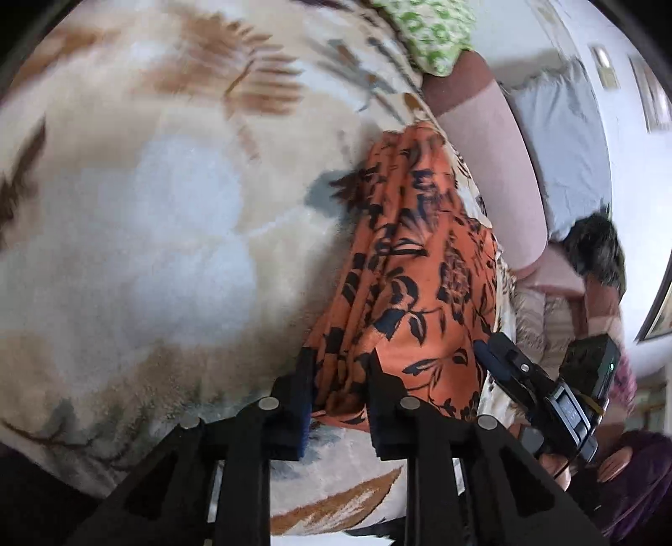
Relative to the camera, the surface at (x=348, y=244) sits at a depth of 16 centimeters.
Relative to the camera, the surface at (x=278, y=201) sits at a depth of 12 centimeters.
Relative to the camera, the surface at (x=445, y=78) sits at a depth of 41 centimeters.
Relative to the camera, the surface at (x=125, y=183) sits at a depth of 7 centimeters.
